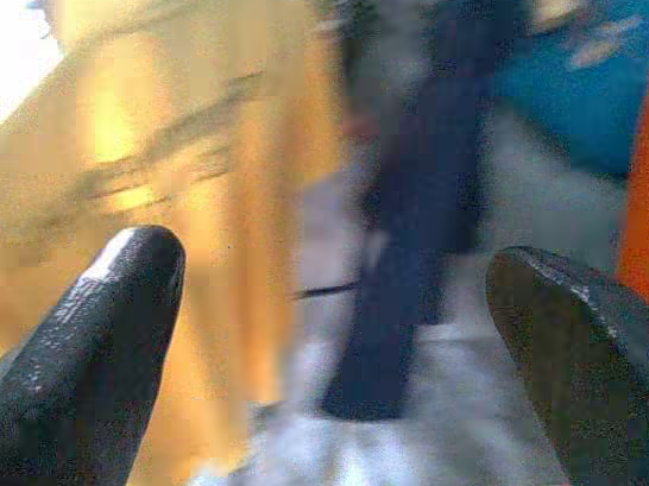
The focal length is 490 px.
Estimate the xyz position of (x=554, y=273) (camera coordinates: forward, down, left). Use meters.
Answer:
(0.081, 0.005, -0.038)

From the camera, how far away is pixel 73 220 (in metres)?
0.27

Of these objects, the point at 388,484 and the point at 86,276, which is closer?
the point at 86,276

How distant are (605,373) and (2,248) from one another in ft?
0.88

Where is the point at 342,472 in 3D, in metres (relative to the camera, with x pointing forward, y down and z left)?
(0.846, 0.396, -0.031)

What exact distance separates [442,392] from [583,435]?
94.2 cm

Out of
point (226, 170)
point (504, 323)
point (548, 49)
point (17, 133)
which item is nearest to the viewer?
point (504, 323)

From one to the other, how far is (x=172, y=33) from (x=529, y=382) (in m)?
0.29

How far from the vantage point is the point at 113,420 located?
69 millimetres

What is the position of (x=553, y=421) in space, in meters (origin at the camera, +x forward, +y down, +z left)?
(0.080, 0.029, -0.037)

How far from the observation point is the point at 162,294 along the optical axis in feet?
0.29

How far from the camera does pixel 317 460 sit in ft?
2.81

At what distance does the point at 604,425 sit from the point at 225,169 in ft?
1.04

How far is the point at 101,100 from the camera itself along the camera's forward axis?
0.868 ft

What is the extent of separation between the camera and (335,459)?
86.0 centimetres

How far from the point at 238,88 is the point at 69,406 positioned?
1.067 ft

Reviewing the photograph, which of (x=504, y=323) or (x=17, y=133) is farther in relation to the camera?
(x=17, y=133)

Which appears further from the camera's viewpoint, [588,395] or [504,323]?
[504,323]

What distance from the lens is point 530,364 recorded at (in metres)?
0.09

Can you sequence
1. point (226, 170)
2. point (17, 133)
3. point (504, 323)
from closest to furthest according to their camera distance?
point (504, 323) < point (17, 133) < point (226, 170)

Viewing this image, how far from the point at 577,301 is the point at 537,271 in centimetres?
1.1

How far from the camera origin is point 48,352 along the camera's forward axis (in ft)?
0.20

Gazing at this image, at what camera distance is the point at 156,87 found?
0.944 feet
